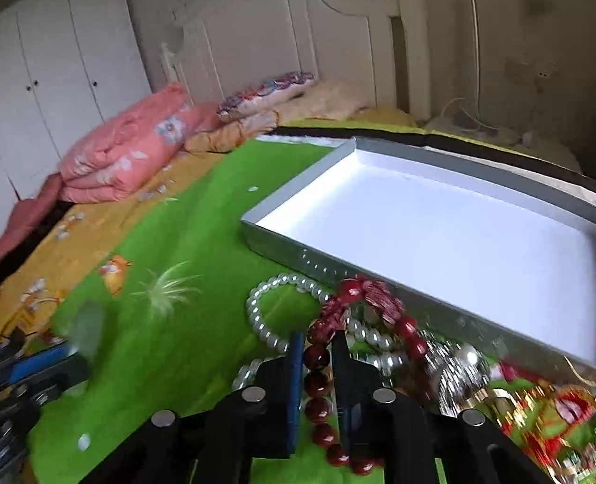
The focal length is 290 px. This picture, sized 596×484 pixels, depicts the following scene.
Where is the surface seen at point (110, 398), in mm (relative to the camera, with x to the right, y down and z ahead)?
(-132, 103, 147)

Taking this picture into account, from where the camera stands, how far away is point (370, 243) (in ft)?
0.680

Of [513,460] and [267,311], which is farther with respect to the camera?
[267,311]

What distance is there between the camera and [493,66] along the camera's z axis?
24.80 inches

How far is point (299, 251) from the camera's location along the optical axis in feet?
0.601

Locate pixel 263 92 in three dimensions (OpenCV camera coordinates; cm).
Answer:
(-11.3, -48.2, 84.1)

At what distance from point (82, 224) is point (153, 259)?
868 millimetres

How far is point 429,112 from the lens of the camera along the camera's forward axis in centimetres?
86.1

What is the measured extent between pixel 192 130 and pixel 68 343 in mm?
1111

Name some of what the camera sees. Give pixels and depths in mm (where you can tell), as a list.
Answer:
- dark red bead bracelet (317, 410)
- green bedspread (160, 334): 183 mm

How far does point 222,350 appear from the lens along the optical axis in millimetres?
165

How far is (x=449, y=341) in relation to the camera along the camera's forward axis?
0.446 feet

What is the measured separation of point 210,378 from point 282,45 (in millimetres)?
1254

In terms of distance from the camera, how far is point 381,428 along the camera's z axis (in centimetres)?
6.4

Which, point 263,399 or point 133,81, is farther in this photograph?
point 133,81

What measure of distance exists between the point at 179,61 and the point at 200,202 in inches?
65.77

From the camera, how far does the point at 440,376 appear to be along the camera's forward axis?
0.339 feet

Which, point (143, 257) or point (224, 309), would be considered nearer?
point (224, 309)
